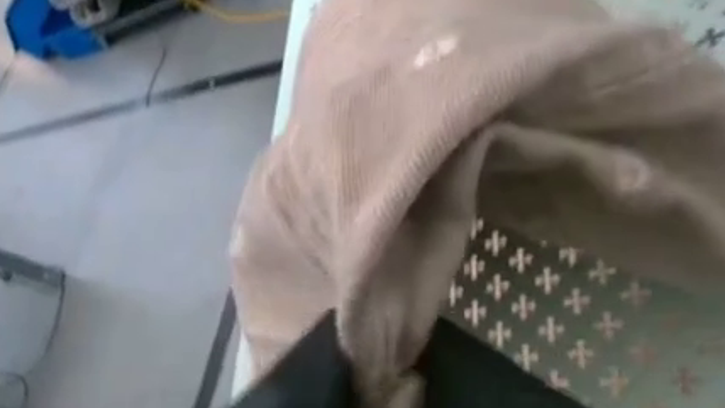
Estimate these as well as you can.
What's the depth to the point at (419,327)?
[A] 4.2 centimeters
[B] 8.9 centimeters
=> B
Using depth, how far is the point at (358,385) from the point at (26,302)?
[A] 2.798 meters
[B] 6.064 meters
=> A
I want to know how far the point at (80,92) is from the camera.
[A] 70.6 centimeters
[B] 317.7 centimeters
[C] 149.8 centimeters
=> B
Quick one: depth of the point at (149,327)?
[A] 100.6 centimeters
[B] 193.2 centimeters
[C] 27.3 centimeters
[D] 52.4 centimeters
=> B
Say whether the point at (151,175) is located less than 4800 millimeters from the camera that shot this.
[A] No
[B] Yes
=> B
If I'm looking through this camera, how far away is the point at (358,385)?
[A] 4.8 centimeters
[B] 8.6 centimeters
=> B
